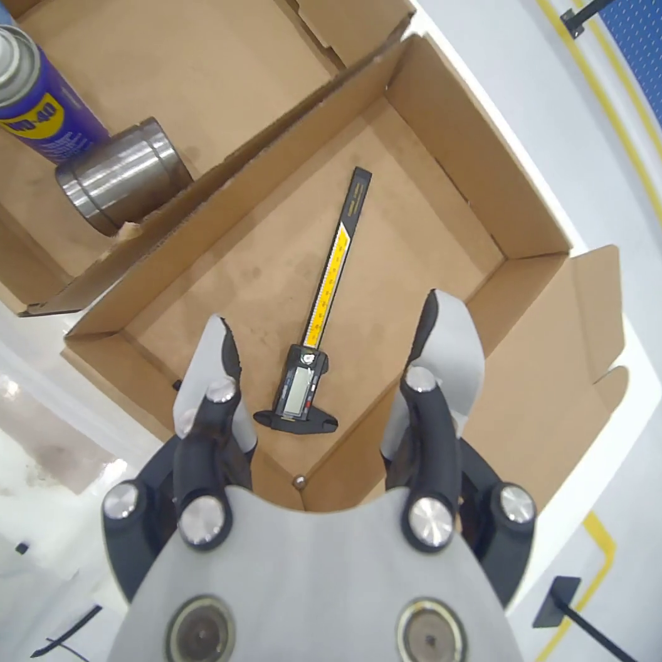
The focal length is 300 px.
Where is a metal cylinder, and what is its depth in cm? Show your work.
Location: (130, 175)
Edges: (75, 206), (176, 152)
Apparent size = sqrt((176 - 75)**2 + (206 - 152)**2) = 115 px
Actual size ~ 6.9 cm
Distance from the camera = focal length * actual size / apparent size = 300 * 6.9 / 115 = 18.0 cm
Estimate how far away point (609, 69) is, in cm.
141.8
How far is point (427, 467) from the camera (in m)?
0.066
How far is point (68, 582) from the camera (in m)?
0.221
